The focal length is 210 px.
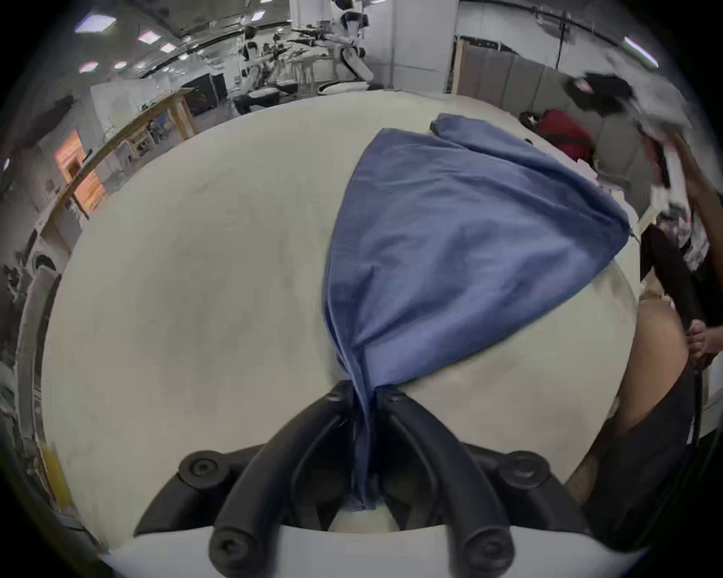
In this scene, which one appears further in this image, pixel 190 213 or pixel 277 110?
pixel 277 110

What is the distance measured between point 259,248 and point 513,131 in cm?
76.9

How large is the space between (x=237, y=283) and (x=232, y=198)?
0.452 ft

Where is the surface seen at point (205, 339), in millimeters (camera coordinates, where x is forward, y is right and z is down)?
(127, -115, 37)

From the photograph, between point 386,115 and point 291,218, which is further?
point 386,115

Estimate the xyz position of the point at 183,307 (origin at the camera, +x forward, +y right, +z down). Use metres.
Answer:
(0.139, -0.151, 0.015)

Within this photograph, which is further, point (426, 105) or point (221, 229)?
point (426, 105)

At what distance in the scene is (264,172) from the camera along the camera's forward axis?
0.241 m

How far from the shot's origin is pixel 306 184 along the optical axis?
21.5 centimetres

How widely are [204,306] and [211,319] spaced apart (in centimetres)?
1.6

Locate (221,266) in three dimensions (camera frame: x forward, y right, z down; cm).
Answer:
(15.9, -12.1, -1.9)

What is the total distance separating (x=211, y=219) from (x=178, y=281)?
8.4 centimetres

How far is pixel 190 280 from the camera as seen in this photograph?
0.501 ft

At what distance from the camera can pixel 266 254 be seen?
163 millimetres

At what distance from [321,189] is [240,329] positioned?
16.1 cm

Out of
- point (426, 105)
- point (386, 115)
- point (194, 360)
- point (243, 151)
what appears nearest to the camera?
point (194, 360)

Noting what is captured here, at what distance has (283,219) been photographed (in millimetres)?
184

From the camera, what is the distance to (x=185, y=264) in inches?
6.44

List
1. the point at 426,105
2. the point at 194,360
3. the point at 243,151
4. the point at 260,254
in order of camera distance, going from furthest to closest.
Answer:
1. the point at 426,105
2. the point at 243,151
3. the point at 260,254
4. the point at 194,360

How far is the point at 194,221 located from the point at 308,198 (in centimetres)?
14.9

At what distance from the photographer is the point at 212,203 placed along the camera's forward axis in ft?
0.704

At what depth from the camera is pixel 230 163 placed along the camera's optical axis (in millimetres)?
278

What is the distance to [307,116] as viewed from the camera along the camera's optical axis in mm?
404
